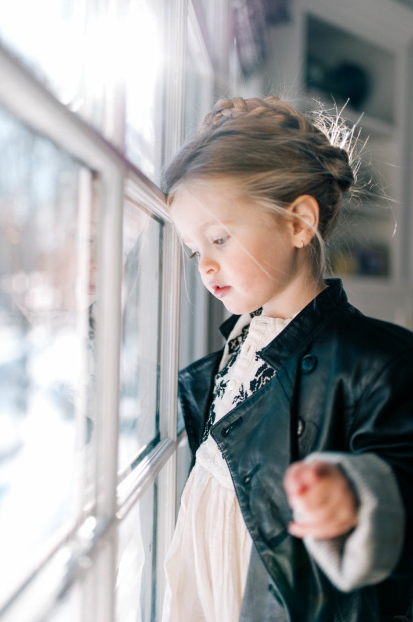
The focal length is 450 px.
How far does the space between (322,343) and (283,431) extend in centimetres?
13

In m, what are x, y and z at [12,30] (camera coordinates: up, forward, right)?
(0.22, 0.36, -0.16)

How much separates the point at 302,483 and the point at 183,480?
72 centimetres

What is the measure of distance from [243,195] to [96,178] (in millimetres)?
227

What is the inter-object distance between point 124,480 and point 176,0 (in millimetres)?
842

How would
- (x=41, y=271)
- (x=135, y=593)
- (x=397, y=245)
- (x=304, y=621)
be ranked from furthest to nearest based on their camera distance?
(x=397, y=245) → (x=135, y=593) → (x=304, y=621) → (x=41, y=271)

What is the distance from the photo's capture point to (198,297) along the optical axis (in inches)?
53.5

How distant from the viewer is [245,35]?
1.78 meters

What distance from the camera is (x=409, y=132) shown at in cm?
255

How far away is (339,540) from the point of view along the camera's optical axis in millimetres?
444

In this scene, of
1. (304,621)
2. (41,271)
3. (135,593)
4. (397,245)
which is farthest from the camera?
(397,245)

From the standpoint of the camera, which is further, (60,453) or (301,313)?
(301,313)

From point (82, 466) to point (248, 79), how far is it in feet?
7.10

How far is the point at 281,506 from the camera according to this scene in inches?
23.8

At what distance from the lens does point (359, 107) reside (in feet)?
8.47

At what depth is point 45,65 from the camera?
1.35 ft

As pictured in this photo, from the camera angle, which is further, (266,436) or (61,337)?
(266,436)

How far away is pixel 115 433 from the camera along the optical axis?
52 centimetres

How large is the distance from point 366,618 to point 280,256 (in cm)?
50

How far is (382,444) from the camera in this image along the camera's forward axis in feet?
1.73

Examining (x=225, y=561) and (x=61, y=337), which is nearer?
(x=61, y=337)

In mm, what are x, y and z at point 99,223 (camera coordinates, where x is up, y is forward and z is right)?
(98, 509, -120)

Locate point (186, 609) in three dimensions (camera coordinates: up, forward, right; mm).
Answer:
(-467, 711, -31)
